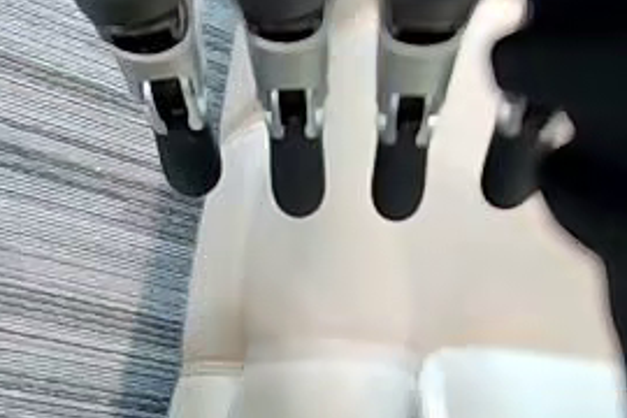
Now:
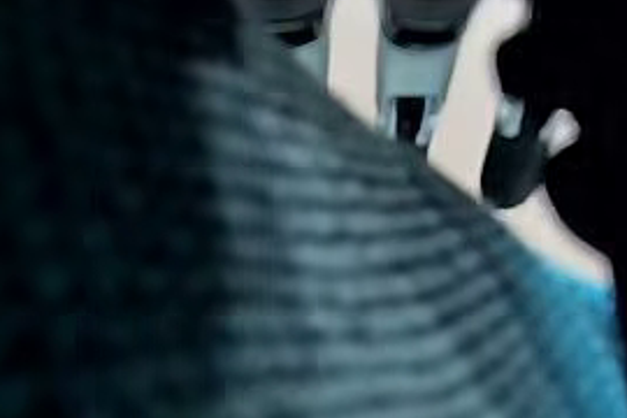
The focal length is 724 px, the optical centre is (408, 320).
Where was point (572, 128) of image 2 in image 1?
on the gripper
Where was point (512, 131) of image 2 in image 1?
on the gripper
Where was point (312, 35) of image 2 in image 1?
on the gripper
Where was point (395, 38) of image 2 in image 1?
on the gripper
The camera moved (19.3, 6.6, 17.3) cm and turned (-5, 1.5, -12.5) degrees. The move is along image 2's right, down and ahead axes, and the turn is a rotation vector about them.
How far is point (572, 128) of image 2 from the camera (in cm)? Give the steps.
Match in image 1: it moves with the camera, so can't triangulate
Depth by eye ≈ 6.9 cm
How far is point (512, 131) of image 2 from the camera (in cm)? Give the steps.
Match in image 1: it moves with the camera, so can't triangulate
Depth by eye ≈ 13.7 cm
